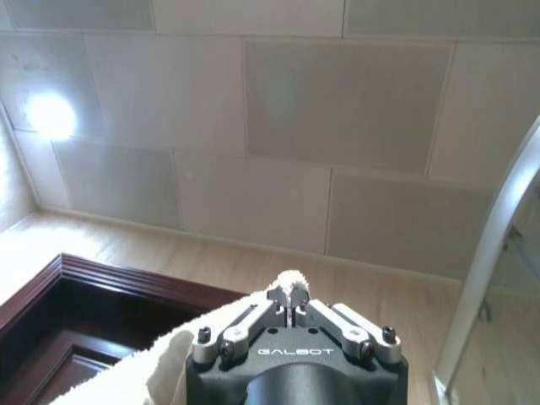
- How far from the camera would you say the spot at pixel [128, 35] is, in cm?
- Somewhere near 92.9 cm.
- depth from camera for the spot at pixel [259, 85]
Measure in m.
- Roughly 0.887 m from the viewpoint.
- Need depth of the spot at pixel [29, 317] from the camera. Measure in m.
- Its depth is about 0.893 m.
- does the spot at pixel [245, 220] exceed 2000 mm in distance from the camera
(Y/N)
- N
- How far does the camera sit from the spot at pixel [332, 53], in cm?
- Looks like 80.5 cm.
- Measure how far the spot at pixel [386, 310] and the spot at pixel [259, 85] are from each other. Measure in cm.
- The distance is about 70.0 cm.
